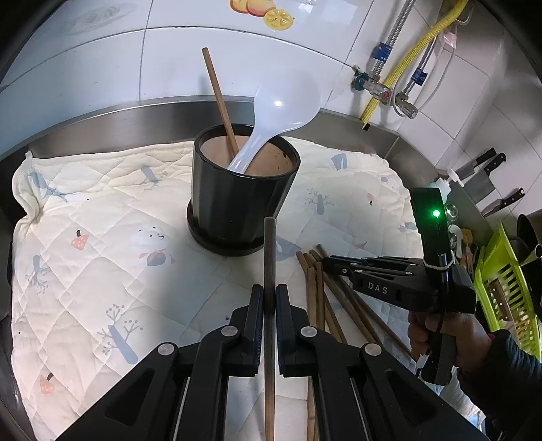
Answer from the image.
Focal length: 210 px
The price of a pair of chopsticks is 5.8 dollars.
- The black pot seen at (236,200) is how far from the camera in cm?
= 17.4
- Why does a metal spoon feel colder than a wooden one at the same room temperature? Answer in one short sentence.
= Metal conducts heat away from your hand faster than wood does.
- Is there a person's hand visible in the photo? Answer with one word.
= Yes
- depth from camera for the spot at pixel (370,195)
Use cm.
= 40.2
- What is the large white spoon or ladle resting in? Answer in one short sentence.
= It is resting in the black cylindrical container.
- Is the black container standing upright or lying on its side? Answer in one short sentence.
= The black container is standing upright.
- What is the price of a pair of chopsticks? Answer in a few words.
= 5.8 dollars
